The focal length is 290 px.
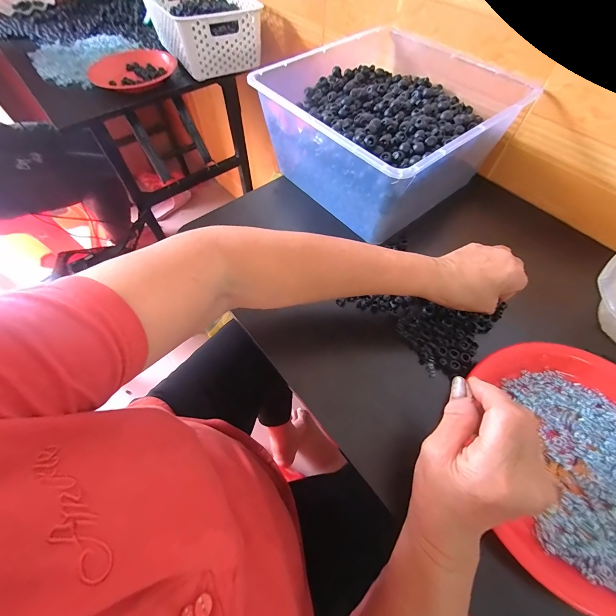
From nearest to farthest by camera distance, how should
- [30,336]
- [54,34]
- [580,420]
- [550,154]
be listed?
[30,336]
[580,420]
[550,154]
[54,34]

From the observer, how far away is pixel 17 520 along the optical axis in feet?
0.426

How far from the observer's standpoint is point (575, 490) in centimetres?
27.9

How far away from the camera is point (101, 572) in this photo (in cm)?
15.0

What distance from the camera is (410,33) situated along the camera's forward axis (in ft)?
1.609

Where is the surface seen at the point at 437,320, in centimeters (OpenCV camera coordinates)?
(16.6, 1.6, 37.5)

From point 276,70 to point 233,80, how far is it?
16.85 inches

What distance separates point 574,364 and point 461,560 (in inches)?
9.90

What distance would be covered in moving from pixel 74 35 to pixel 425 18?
39.87 inches

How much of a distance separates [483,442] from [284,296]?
0.658 feet

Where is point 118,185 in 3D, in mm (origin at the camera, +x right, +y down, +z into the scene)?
(-677, -436, 1046)

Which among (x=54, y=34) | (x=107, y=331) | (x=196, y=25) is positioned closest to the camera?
(x=107, y=331)

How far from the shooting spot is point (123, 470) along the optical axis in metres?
0.182

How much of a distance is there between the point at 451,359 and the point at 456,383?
0.107 m

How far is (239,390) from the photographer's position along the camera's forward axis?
55.2cm

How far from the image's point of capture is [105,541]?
158 mm

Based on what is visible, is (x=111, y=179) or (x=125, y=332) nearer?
(x=125, y=332)

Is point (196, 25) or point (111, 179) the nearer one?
point (196, 25)

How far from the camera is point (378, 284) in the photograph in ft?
1.006

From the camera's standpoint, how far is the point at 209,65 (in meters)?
0.695

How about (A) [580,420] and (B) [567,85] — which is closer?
(A) [580,420]

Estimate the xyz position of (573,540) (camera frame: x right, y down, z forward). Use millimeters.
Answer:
(234, 205, 258)

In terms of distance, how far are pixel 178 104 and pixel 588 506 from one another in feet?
3.627
